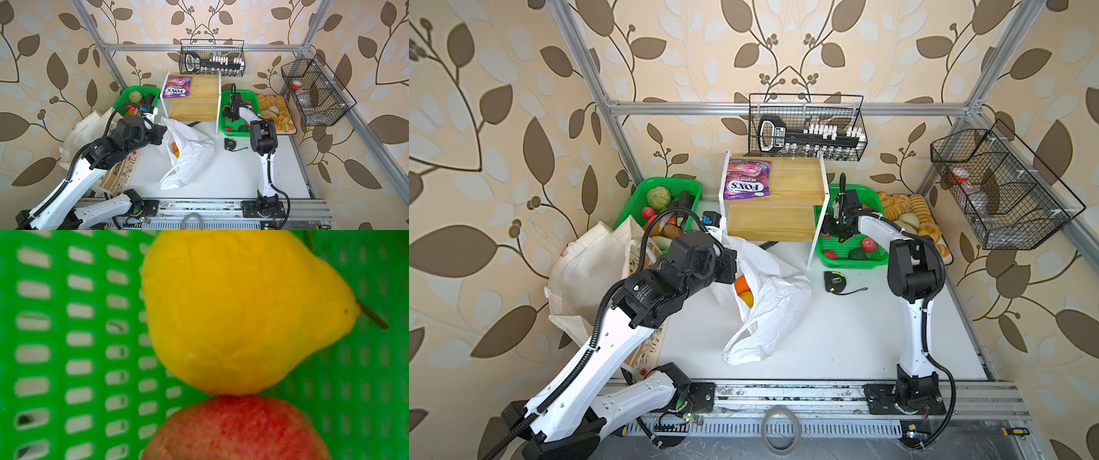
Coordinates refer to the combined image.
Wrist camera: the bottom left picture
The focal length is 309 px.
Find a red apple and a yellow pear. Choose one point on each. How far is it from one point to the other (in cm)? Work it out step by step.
Red apple: pixel (233, 451), depth ≈ 7.3 cm
Yellow pear: pixel (233, 297), depth ≈ 7.5 cm
Offset across the image ≈ 3.4 cm
Depth offset = 7.5 − 7.3 = 0.2 cm
Straight-line distance = √(offset across the image² + depth offset²) = √(3.4² + 0.2²) = 3.4 cm
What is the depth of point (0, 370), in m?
0.07
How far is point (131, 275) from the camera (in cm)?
9.9
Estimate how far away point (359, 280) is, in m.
0.11
